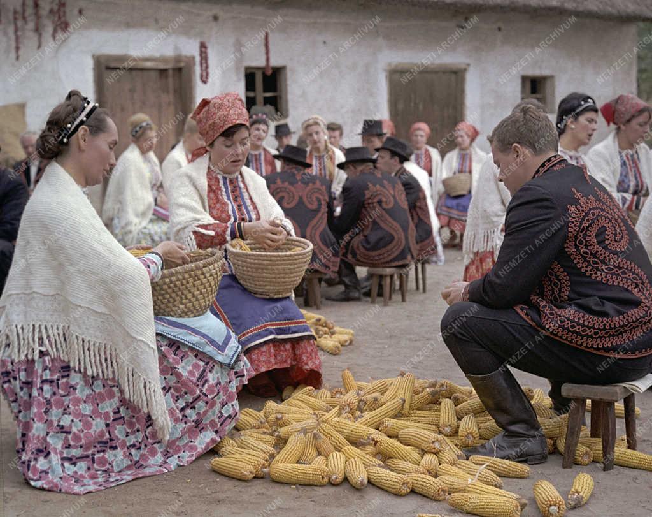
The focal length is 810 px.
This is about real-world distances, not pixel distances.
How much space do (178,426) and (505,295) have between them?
72.0 inches

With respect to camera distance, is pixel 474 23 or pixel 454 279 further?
pixel 474 23

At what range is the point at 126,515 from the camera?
12.0 ft

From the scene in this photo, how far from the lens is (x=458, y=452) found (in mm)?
4191

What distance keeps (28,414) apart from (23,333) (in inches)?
17.8

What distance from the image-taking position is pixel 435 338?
23.2ft

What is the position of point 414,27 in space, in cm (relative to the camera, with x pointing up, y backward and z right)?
(411, -1441, 158)

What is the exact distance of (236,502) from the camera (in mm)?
3803

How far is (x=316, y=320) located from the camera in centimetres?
714

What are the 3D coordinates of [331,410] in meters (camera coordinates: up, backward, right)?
(-0.88, -4.70, 0.03)

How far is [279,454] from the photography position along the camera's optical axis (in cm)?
414

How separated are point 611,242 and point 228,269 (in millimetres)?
2490

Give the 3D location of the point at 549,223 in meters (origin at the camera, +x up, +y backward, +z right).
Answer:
(0.17, -3.88, 1.07)

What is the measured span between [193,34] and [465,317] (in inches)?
360

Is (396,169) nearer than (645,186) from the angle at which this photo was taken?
No

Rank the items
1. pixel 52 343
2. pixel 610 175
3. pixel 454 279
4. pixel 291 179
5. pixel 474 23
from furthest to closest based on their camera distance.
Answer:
pixel 474 23 > pixel 454 279 > pixel 291 179 > pixel 610 175 > pixel 52 343

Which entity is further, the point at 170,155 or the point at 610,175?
the point at 170,155

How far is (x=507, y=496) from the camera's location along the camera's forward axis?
141 inches

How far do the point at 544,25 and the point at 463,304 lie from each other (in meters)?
13.3

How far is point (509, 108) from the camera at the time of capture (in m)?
15.8

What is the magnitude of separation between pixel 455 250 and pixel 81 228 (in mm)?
9435

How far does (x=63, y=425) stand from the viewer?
3992mm

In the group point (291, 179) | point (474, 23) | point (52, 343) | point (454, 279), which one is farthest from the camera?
point (474, 23)
